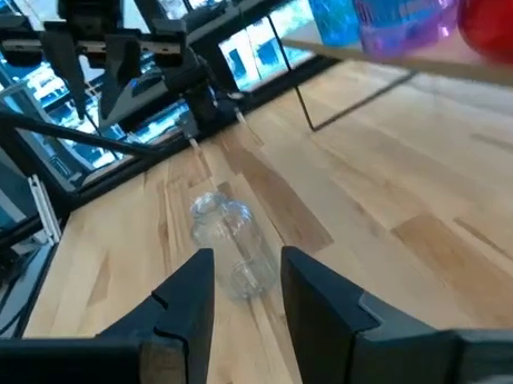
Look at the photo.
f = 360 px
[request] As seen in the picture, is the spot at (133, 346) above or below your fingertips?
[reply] below
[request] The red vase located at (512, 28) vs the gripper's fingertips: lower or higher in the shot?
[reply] higher
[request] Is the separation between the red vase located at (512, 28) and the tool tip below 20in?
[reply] yes
